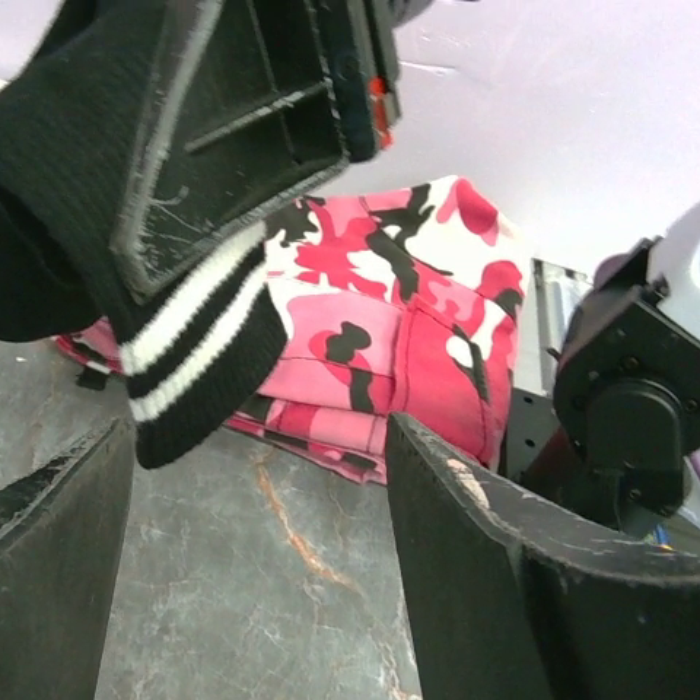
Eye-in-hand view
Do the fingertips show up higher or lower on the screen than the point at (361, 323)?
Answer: lower
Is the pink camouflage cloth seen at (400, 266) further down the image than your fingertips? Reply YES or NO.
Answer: NO
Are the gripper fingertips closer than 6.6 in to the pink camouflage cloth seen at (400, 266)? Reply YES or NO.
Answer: NO
